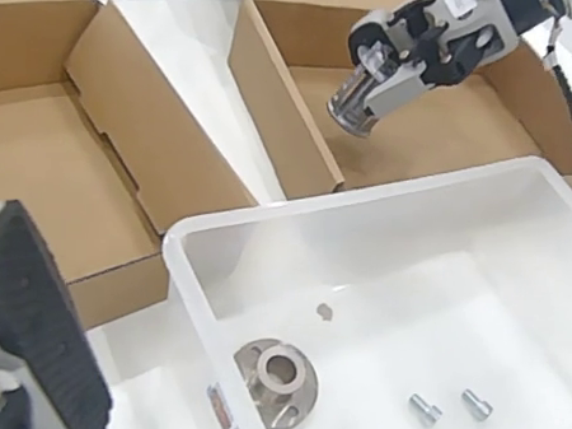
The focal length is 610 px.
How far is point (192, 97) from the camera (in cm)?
51.2
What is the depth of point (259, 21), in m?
0.493
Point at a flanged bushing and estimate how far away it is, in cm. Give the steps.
Pixel: (276, 379)
Edge pixels: (261, 339), (301, 423)
Apparent size = √((301 − 261)² + (423 − 339)²) = 93 px
True size ≈ 5.6 cm
Distance from the camera = focal length × true size ÷ apparent size = 610 × 5.6 ÷ 93 = 36.7 cm
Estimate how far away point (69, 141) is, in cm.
43.9
